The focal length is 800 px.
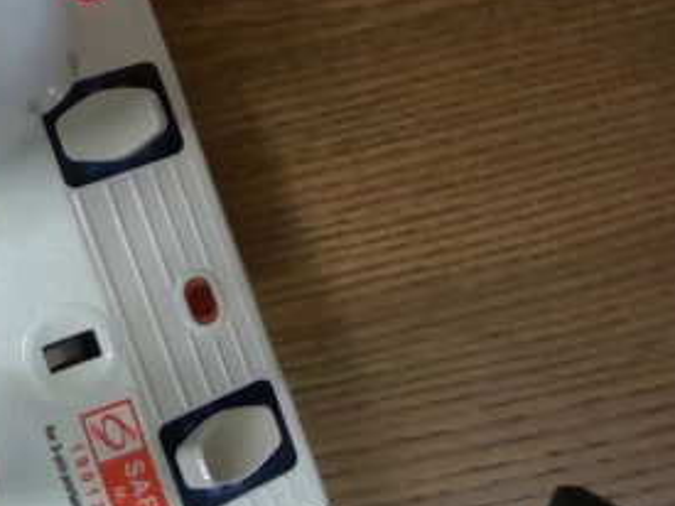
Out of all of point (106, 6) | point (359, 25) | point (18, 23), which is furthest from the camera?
point (359, 25)

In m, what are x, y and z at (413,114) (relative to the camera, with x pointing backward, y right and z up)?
(-0.152, 0.013, 0.026)

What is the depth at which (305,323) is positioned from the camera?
0.488ft

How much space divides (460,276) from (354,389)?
1.13 inches

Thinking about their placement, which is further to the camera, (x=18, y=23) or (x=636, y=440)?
(x=636, y=440)

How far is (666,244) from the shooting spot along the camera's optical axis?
0.165 metres

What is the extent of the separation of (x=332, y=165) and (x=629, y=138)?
0.056 m

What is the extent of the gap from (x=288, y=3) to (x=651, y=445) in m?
0.107

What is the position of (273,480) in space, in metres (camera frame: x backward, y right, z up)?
(-0.126, -0.010, -0.035)

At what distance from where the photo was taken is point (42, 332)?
114 millimetres

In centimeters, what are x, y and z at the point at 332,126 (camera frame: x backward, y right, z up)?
(-14.9, -0.1, 2.3)

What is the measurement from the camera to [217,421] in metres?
0.123

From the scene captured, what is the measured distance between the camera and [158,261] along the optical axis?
0.393 feet

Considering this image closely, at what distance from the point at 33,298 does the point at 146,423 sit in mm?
26

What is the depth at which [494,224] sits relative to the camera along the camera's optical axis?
0.157 metres

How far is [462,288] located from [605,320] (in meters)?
0.027

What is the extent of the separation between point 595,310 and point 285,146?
6.5 centimetres

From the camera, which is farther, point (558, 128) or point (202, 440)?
point (558, 128)

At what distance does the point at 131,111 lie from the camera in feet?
0.386

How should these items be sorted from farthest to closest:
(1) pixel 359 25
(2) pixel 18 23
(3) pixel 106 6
(1) pixel 359 25, (3) pixel 106 6, (2) pixel 18 23

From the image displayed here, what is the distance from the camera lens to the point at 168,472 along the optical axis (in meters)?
0.120

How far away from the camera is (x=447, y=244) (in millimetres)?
155

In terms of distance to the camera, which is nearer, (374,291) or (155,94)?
(155,94)
